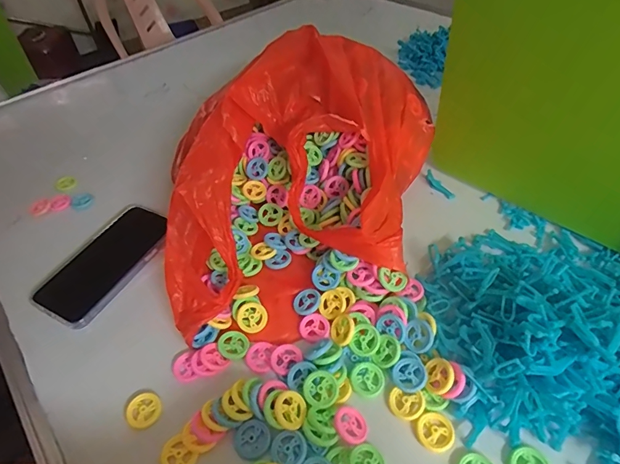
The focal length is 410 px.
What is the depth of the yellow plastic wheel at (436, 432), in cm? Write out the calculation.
Edge pixels: (414, 432), (455, 432)
Physical size ≈ 3.2 cm
Apparent size = 455 - 414 = 41 px
Depth = focal length * physical size / apparent size = 410 * 3.2 / 41 = 32.0 cm
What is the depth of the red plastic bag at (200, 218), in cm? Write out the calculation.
Edge pixels: (298, 27), (298, 339)
Physical size ≈ 35.0 cm
Apparent size = 339 - 27 = 312 px
Depth = focal length * physical size / apparent size = 410 * 35.0 / 312 = 46.0 cm
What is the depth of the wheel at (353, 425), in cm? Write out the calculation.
Edge pixels: (350, 406), (350, 445)
Physical size ≈ 3.1 cm
Apparent size = 445 - 406 = 39 px
Depth = focal length * physical size / apparent size = 410 * 3.1 / 39 = 32.6 cm
